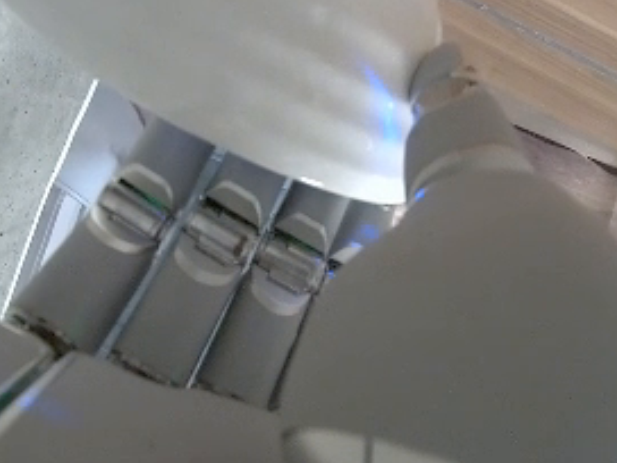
[request] How far is the surface at (116, 107) from where the picture was taken? (in metres) Digits only.
[reply] 0.67
[request] which one is more distant the surface at (91, 182) or the surface at (531, 53)
[reply] surface at (91, 182)
[request] Depth reading at the surface at (602, 26)? (in metres) Digits only.
[reply] 0.40
[request] Please report the distance between the lens and the surface at (17, 128). (in metres) Digits only.
[reply] 0.77
[request] Between the surface at (17, 128) and the surface at (116, 107), what's the distance? (in metres) Digits only.
[reply] 0.22
[request] How far is the surface at (602, 26) from the surface at (91, 182)? (in metres) Digits only.
[reply] 0.60
